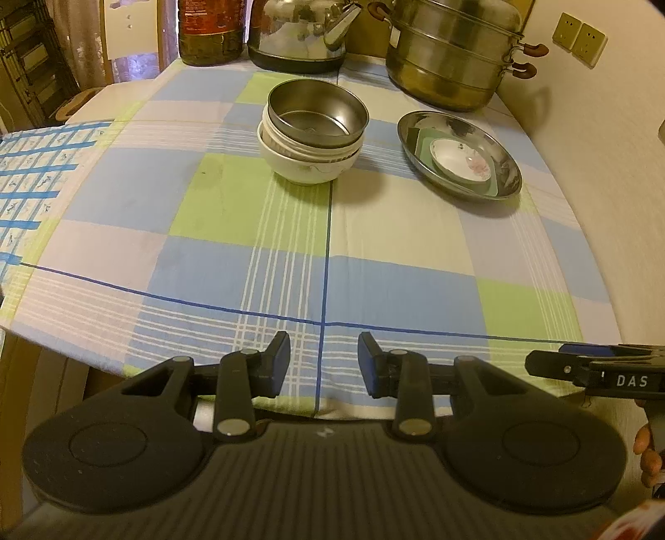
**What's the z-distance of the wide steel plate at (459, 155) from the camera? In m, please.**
0.447 m.

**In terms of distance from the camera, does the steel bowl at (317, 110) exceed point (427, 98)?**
No

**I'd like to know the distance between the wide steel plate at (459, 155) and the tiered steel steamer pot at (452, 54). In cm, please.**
It's about 21.6 cm.

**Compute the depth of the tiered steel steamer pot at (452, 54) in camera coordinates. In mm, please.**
447 mm or so.

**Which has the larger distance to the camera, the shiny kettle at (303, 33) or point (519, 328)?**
The shiny kettle at (303, 33), it's more distant.

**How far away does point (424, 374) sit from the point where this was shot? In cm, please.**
That's 8.6 cm.

